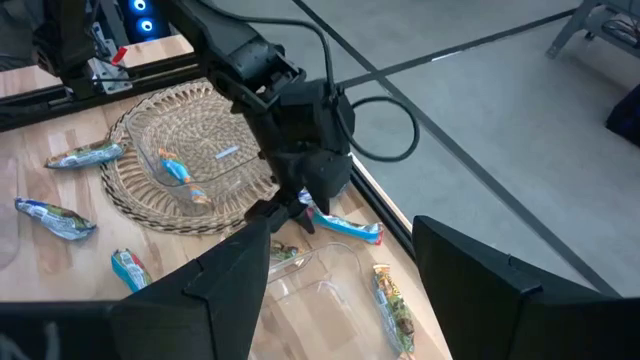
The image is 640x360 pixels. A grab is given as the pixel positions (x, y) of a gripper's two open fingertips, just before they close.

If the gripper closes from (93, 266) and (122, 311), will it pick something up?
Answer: No

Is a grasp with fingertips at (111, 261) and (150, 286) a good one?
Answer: Yes

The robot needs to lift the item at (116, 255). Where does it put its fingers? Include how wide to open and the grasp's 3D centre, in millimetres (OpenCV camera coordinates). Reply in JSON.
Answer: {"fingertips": [[113, 284], [149, 259]], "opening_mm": 54, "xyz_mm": [-267, 135, 466]}

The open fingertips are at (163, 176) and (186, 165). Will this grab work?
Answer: Yes

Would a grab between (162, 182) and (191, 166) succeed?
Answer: Yes

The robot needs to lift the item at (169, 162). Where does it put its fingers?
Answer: [[162, 176], [186, 164]]

